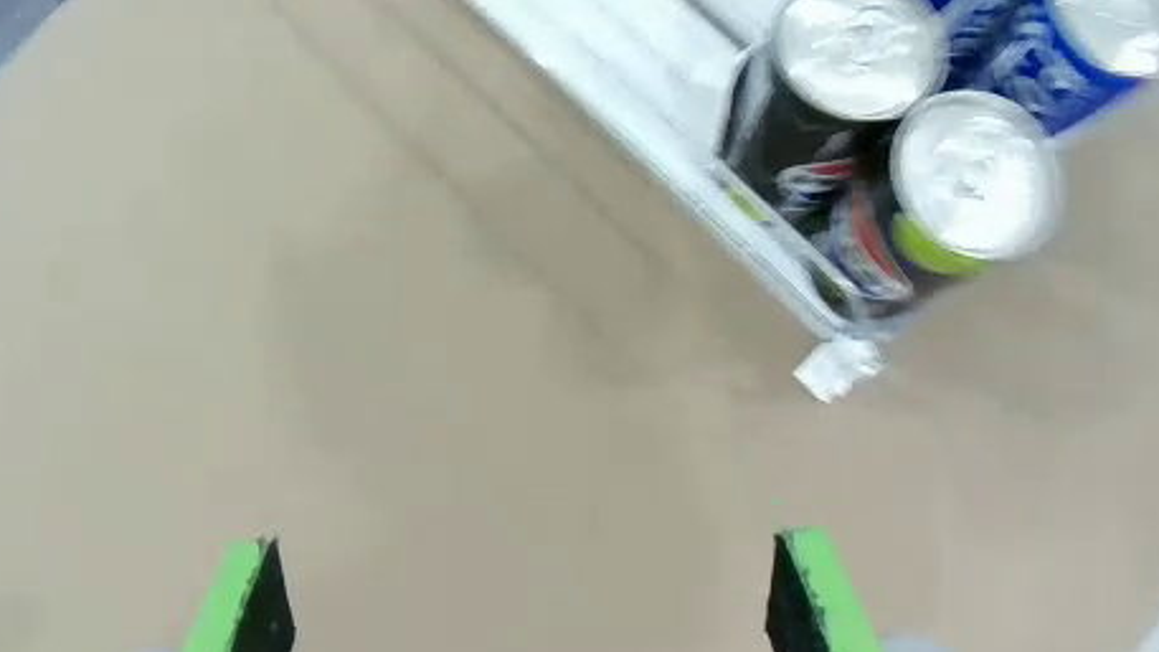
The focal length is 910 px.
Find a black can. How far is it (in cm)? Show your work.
Location: (850, 57)
Opposite edges: (772, 32), (874, 128)
Apparent span = √((874 - 772)² + (128 - 32)²) = 140 px
True span ≈ 4.1 cm
Distance = focal length · true span / apparent span = 910 · 4.1 / 140 = 26.6 cm
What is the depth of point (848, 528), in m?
0.346
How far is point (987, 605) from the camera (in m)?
0.336
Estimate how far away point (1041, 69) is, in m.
0.255
